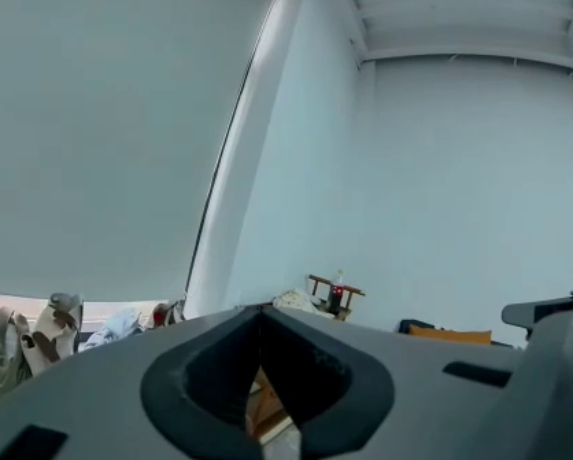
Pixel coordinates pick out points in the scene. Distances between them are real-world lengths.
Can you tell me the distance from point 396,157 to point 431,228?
0.61 m

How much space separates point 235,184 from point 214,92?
0.41 m

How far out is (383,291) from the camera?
58.23 inches

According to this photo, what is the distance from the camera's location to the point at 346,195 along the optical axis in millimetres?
1701

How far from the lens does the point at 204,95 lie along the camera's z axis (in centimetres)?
69.7

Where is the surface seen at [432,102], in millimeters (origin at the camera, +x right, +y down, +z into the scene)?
(1298, -1050, 1447)

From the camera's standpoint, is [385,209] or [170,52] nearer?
[170,52]

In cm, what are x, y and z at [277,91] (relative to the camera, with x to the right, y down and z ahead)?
(-2.4, -59.0, 77.7)

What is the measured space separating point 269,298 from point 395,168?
4.473 ft

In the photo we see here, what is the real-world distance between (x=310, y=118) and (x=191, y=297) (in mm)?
1082

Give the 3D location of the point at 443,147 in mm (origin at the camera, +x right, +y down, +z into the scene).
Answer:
(1258, -610, 1400)

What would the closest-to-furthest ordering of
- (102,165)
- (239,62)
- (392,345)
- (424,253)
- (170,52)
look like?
1. (392,345)
2. (102,165)
3. (170,52)
4. (239,62)
5. (424,253)

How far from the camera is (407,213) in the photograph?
1.48 metres

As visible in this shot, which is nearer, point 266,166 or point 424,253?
point 266,166

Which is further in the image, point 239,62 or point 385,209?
point 385,209

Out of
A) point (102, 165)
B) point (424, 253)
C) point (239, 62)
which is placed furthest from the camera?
point (424, 253)

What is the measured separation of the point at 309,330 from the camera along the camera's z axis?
0.08 m

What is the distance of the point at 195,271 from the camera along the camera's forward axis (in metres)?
0.86

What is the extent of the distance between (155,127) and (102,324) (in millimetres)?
732

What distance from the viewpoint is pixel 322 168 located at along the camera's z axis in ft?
4.09

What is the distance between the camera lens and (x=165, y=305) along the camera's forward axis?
66.9cm

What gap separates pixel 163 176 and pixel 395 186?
5.156ft

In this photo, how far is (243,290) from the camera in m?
0.83
